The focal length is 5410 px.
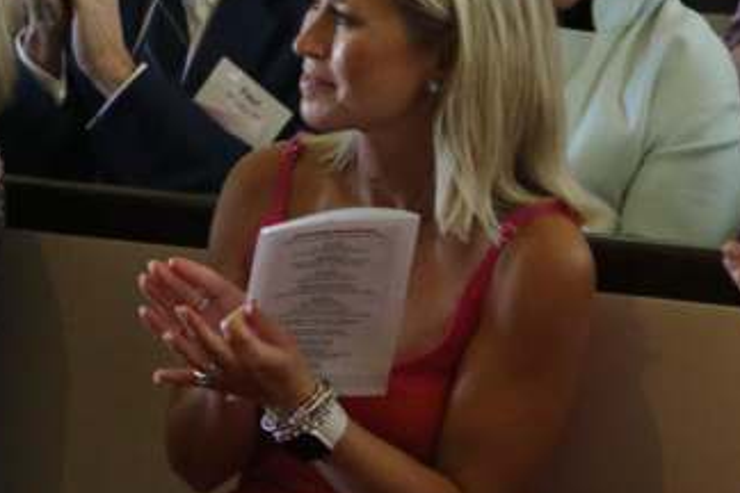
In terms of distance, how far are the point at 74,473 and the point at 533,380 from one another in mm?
981

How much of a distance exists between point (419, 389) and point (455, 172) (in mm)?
206

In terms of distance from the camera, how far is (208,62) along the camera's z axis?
6.82 m

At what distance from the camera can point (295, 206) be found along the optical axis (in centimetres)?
528

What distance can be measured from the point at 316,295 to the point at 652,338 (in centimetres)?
52

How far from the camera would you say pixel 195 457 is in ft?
17.0

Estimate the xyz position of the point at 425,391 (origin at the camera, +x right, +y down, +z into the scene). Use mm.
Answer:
(52, 134, 4989)

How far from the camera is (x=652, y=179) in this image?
632 cm

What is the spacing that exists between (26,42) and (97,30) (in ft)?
0.96

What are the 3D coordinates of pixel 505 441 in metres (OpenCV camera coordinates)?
(0.12, 0.18, 4.88)

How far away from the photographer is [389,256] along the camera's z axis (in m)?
4.72

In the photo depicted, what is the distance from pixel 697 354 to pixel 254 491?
461mm

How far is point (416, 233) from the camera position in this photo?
4898 millimetres

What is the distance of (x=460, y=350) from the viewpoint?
500 centimetres

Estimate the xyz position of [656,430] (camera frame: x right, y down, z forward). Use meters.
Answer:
(0.27, 0.18, 5.15)

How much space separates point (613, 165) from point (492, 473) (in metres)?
1.61

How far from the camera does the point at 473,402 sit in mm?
4899

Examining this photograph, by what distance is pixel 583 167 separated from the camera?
6484 millimetres
